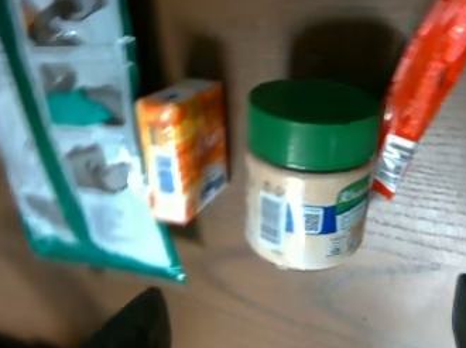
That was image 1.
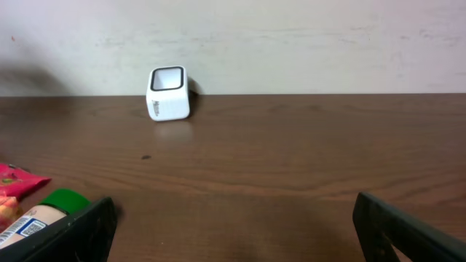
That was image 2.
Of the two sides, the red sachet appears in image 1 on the right.
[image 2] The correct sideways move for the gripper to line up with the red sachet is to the left.
